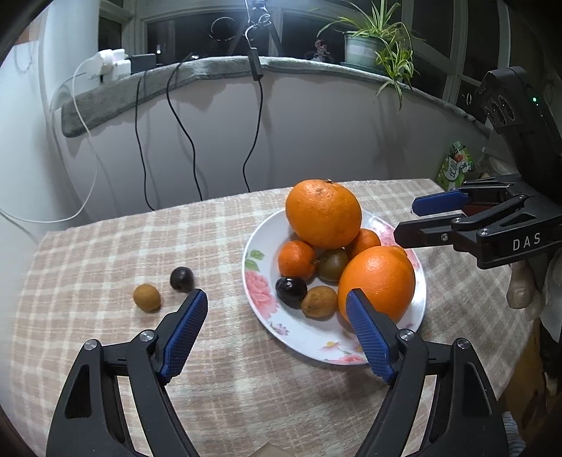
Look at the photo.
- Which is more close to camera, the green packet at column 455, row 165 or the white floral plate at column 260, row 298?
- The white floral plate
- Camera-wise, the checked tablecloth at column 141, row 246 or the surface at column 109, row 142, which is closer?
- The checked tablecloth at column 141, row 246
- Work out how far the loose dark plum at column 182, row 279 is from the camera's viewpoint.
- 18.4 cm
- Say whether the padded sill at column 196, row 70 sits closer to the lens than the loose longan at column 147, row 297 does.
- No
